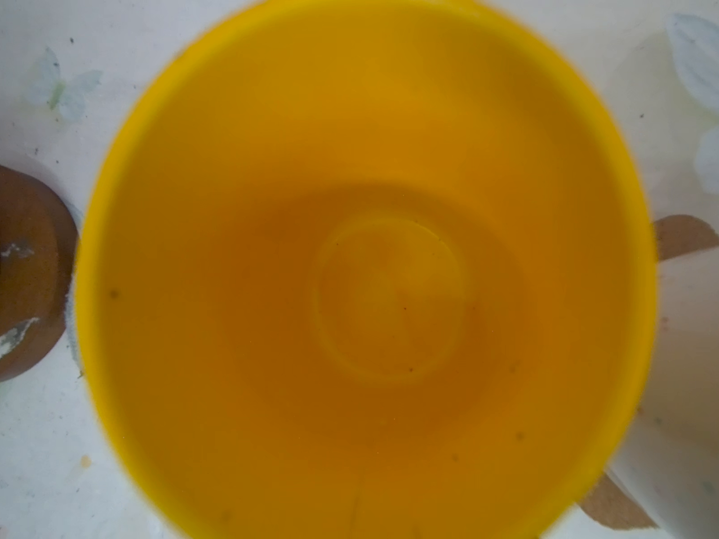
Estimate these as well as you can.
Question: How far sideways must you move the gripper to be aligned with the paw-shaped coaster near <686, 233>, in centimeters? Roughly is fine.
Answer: 14cm right to line up with the paw-shaped coaster near <686, 233>.

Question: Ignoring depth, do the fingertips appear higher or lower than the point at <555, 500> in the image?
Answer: In the image, the fingertips appear higher than the point at <555, 500>.

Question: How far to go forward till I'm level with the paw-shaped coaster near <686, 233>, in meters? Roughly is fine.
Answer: Something like 0.07m.

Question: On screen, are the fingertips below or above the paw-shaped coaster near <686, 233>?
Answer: The fingertips appear below the paw-shaped coaster near <686, 233> in the picture.

